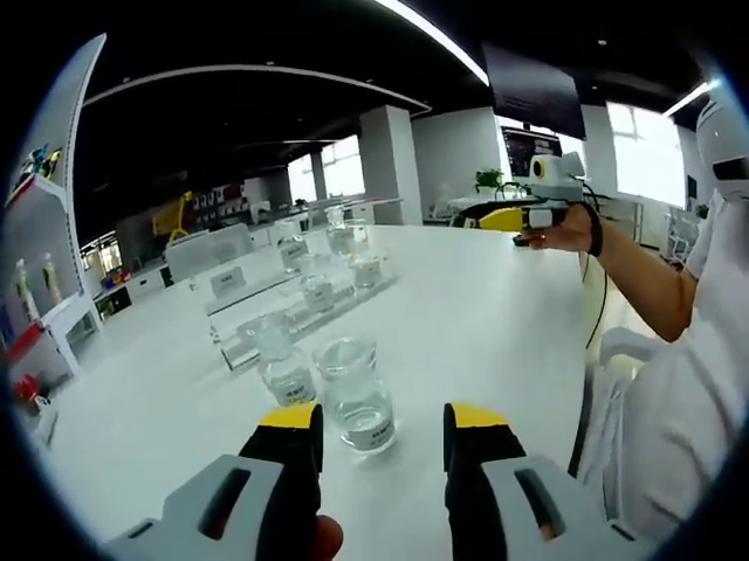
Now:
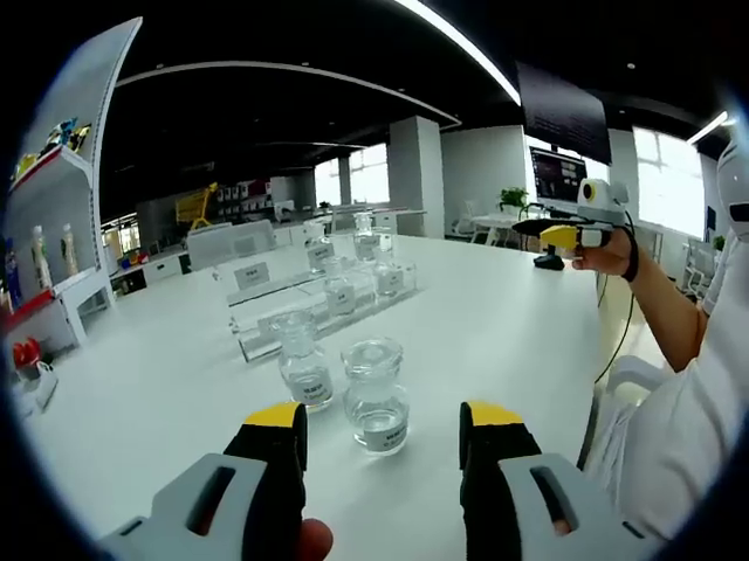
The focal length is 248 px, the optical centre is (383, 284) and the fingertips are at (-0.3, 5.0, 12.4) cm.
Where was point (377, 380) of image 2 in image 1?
[355, 378]
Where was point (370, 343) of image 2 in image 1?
[342, 341]
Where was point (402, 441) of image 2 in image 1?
[389, 437]
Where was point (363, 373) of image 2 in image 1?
[339, 373]
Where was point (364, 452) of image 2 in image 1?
[353, 452]
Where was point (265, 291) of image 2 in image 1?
[241, 296]
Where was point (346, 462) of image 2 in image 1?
[337, 462]
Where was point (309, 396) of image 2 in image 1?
[293, 400]
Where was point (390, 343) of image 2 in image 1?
[363, 338]
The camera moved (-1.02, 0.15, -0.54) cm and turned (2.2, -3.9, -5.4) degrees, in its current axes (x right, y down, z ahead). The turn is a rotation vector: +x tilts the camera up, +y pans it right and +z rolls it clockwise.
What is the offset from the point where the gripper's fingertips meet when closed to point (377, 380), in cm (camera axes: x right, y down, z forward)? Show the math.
Match in image 1: (355, 378)
Lens distortion: too large to triangulate
Depth by eye ≈ 14.0 cm
Right of the camera ≈ -0.4 cm
Down from the camera ≈ 5.7 cm
From the fingertips = (right, down, depth) - fingertips = (-0.4, 5.7, 14.0) - (-0.3, 5.0, 12.4) = (-0.1, 0.7, 1.6) cm
Would closing now pinch that exact spot? no
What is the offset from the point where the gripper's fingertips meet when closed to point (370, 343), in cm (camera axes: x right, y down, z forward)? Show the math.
Match in image 1: (342, 341)
Lens distortion: small
Without the rotation = (342, 341) rotated by (-2.2, 3.9, 5.4) degrees = (353, 347)
Parallax in x = 353 - 370 = -17 px
Pixels from centre = 353 - 383 = -30 px
Depth = (focal length × move right - pixels from centre × move ahead) / parallax = (248 × (-1.02) - (-30) × (-0.54)) / (-17) = (-252.96 - 16.2) / (-17) = -269.16 / (-17) = 15.8 cm
Right of the camera = (x - centre x) × depth / focal length = (370 - 383) × 15.8 / 248 = -0.8 cm
Down from the camera = (y - centre y) × depth / focal length = (343 - 284) × 15.8 / 248 = 3.8 cm
From the fingertips = (right, down, depth) - fingertips = (-0.8, 3.8, 15.8) - (-0.3, 5.0, 12.4) = (-0.5, -1.2, 3.4) cm
Would closing now pinch that exact spot? no
